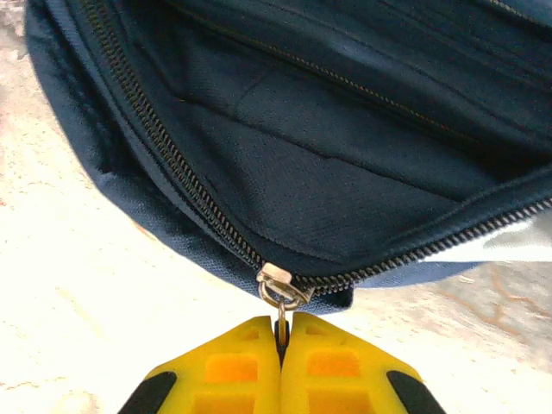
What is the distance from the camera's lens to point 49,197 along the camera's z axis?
7.56 inches

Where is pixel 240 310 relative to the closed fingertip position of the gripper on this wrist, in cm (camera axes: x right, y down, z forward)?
(-2.1, 1.8, 8.2)

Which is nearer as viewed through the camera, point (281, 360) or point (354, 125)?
point (281, 360)

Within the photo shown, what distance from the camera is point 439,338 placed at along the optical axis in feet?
0.538

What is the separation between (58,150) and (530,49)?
0.821 ft

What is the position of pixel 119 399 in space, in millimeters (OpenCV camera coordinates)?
(-84, 102, 177)

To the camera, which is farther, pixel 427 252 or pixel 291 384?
pixel 427 252

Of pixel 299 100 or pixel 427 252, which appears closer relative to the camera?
pixel 427 252

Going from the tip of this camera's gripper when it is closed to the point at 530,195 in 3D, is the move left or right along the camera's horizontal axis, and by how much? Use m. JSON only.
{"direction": "right", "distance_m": 0.084}

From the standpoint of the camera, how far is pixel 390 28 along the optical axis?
15.9cm

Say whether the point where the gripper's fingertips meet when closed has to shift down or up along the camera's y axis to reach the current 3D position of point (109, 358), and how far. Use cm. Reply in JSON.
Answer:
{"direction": "down", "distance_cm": 4.6}

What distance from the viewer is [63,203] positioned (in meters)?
0.191

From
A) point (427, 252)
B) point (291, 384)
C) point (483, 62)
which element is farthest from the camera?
point (483, 62)

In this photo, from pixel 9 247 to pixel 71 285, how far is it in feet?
0.145

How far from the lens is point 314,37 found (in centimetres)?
16.4

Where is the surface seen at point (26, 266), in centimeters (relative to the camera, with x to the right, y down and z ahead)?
(-14.3, 3.4, 18.9)

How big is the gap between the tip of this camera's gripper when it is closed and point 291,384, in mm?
34

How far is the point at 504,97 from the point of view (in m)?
0.153

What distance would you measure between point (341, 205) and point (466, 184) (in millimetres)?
58

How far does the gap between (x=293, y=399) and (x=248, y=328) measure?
0.030m

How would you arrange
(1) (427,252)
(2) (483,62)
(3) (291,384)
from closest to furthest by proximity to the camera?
1. (3) (291,384)
2. (1) (427,252)
3. (2) (483,62)

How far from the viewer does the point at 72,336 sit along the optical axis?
0.599 feet

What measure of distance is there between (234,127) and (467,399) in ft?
0.575

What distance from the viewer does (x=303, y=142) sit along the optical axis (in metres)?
0.166

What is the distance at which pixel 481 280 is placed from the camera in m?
0.164

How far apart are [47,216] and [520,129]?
0.248 metres

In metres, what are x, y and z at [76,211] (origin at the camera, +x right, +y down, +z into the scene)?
(-0.114, 0.003, 0.189)
